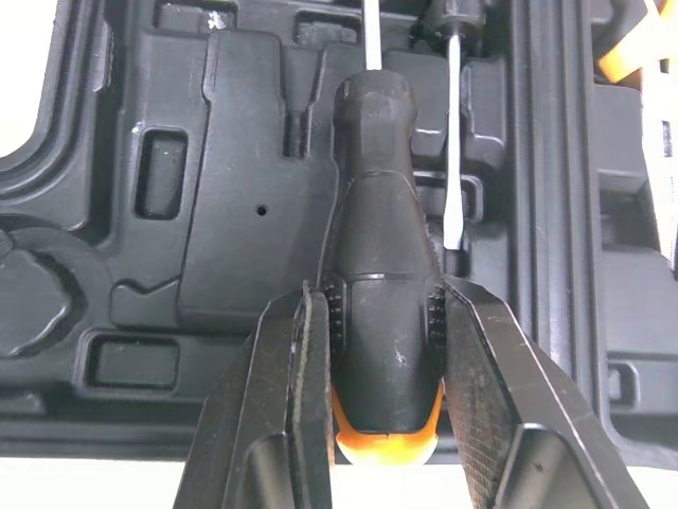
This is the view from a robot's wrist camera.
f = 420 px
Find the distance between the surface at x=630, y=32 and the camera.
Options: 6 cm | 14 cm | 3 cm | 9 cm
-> 14 cm
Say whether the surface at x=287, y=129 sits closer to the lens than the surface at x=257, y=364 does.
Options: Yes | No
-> No
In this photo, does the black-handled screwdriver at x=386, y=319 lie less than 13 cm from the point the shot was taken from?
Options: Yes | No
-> Yes
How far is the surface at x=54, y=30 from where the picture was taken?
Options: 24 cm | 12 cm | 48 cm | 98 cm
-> 12 cm
